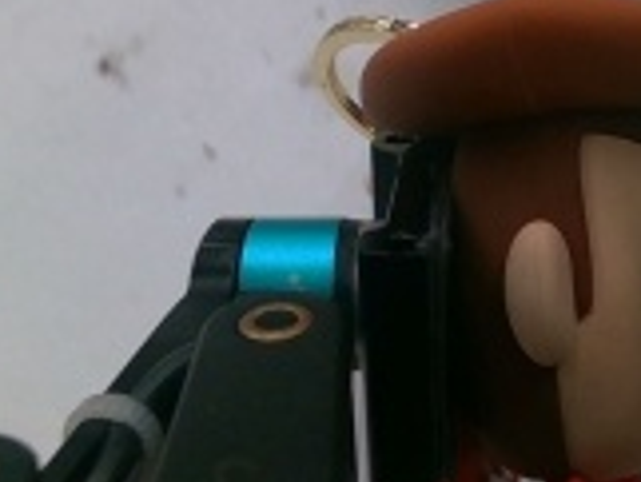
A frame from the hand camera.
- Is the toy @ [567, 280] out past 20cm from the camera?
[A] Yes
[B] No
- [B]
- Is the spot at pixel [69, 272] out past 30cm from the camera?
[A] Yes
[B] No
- [B]
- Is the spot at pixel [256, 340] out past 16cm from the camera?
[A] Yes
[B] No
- [B]
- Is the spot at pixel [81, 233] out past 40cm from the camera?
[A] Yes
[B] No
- [B]
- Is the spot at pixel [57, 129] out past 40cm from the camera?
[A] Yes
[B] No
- [B]
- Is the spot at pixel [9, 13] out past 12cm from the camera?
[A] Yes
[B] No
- [A]
